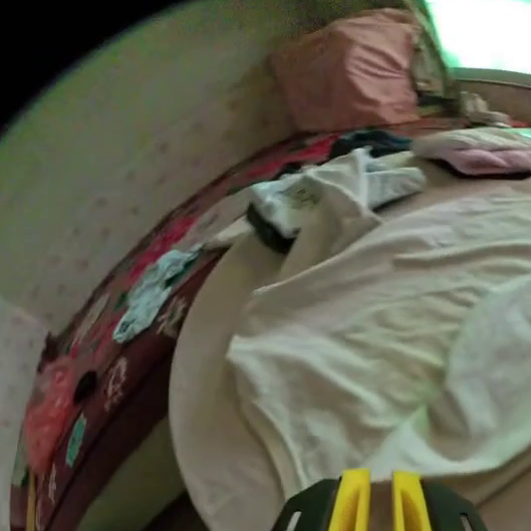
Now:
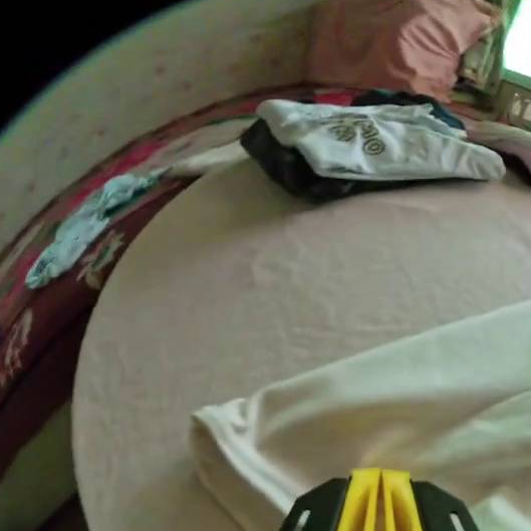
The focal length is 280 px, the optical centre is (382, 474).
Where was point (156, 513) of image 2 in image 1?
[216, 440]
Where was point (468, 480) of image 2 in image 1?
[385, 387]
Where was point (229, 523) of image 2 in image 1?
[252, 435]
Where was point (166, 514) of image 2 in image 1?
[222, 439]
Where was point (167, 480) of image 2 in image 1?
[224, 422]
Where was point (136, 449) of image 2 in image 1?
[208, 411]
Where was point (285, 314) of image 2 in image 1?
[284, 326]
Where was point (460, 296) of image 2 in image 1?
[386, 283]
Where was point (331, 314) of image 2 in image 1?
[307, 319]
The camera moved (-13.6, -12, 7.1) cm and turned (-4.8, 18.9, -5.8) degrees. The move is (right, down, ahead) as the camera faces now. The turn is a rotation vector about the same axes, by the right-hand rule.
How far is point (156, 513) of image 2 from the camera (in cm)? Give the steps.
Match in image 1: (216, 440)
Lens distortion: too large to triangulate
Estimated depth ≈ 16.0 cm
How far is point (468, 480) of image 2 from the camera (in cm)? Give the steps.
Match in image 1: (385, 387)
Lens distortion: small
With the camera's turn undone = (385, 387) rotated by (4.8, -18.9, 5.8) degrees = (299, 351)
Disparity in x = 299 - 468 = -169 px
Pixels from centre = 299 - 382 = -83 px
Depth = (focal length · move right - pixels from centre · move ahead) / disparity = (280 · (-13.6) - (-83) · 7.1) / (-169) = (-3808 - (-589.3)) / (-169) = -3218.7 / (-169) = 19.0 cm
